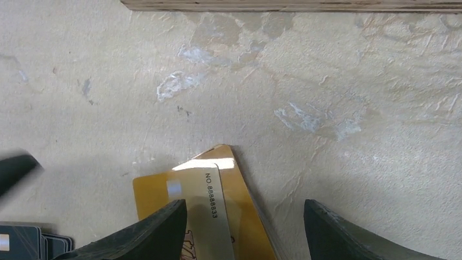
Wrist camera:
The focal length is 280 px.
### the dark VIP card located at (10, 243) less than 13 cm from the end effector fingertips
no

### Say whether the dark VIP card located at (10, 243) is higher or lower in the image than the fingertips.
lower

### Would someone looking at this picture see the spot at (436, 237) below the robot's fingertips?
yes

